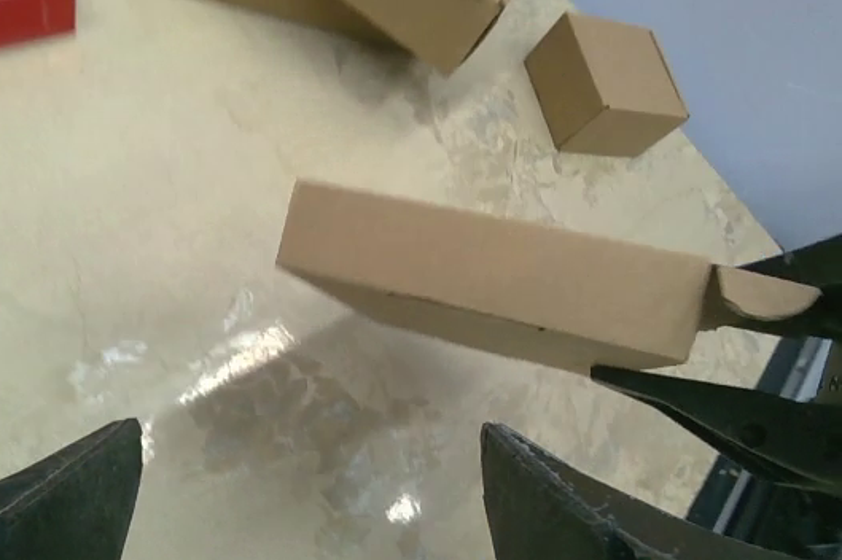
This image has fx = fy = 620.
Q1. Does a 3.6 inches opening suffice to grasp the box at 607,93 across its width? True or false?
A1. false

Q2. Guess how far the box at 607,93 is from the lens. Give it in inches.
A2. approx. 20.4 inches

